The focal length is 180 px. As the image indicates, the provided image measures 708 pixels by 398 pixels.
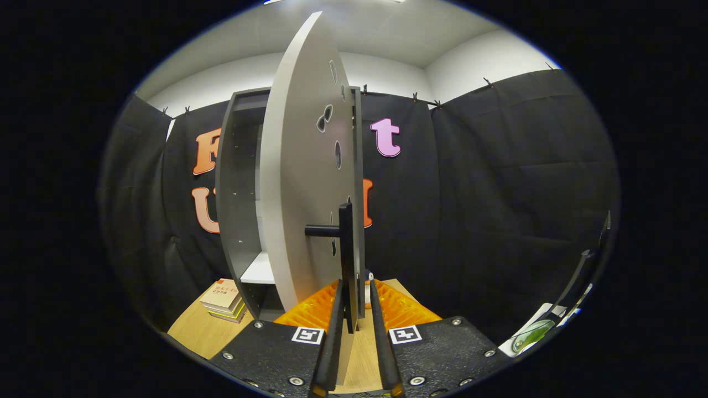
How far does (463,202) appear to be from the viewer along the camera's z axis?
3.136 ft

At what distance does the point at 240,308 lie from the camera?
1.751 ft

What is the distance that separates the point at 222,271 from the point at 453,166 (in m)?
1.639

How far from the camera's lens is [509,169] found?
65.5 centimetres

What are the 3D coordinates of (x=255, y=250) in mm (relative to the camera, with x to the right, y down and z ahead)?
(-402, 199, 608)

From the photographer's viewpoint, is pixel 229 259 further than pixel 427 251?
No

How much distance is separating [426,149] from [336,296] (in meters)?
1.164

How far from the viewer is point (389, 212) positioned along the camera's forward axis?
3.465 feet

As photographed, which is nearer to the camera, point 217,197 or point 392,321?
point 392,321

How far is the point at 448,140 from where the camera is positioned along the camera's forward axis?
3.307 ft

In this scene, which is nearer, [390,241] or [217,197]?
[217,197]

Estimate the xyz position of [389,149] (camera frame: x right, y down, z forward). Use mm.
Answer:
(182, -392, 1033)

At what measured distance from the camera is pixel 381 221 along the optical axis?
1.053 m

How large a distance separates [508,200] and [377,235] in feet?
2.533

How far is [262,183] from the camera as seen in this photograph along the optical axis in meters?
0.102

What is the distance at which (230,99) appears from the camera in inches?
12.88

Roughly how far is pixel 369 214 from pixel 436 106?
3.401 feet
